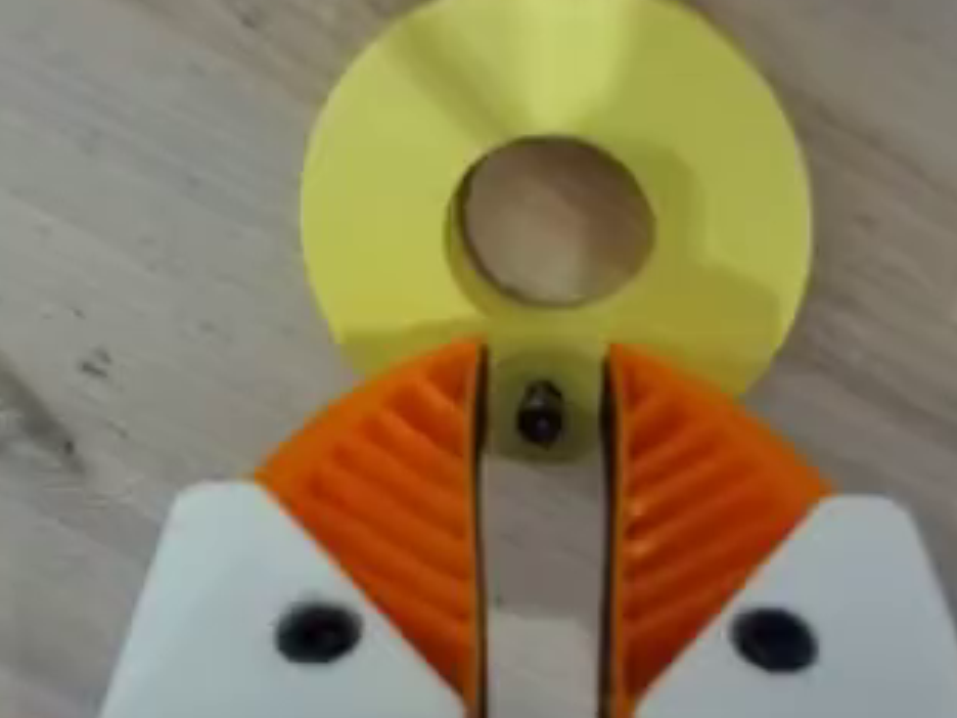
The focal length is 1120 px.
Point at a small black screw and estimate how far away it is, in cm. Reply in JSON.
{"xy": [320, 630], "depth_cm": 14.6}
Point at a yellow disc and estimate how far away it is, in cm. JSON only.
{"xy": [550, 53], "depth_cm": 18.6}
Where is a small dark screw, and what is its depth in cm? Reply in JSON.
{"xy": [544, 406], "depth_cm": 20.3}
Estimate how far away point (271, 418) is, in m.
0.23
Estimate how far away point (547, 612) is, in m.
0.24
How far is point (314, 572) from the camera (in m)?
0.15
